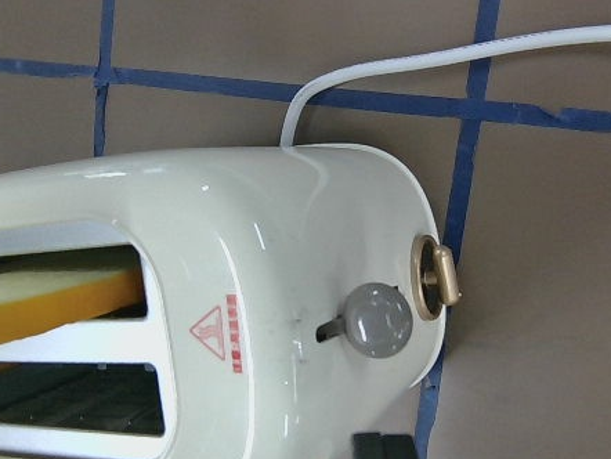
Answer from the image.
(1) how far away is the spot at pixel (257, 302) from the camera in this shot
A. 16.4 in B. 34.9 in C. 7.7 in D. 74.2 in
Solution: C
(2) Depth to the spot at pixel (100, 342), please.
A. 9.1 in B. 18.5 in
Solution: A
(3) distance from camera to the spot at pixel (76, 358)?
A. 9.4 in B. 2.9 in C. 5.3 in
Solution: A
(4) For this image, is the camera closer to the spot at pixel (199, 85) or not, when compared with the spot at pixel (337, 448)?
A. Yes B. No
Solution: B
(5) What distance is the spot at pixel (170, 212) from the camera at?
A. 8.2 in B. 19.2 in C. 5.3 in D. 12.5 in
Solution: A
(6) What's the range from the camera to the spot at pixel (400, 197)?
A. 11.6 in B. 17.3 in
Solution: A
